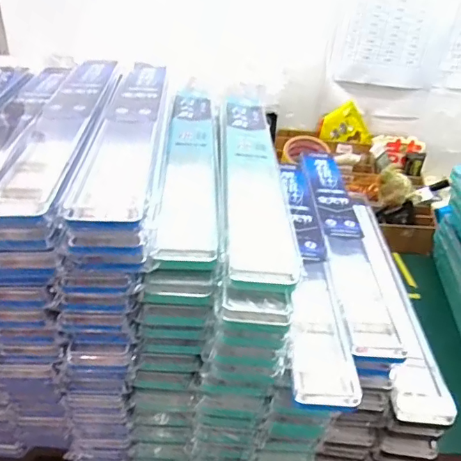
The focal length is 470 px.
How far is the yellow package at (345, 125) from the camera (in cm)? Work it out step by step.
Endpoints: (318, 135), (371, 135)
Real size: about 10.6 cm
Apparent size = 371 - 318 = 53 px
Distance = focal length * real size / apparent size = 470 * 10.6 / 53 = 94.0 cm
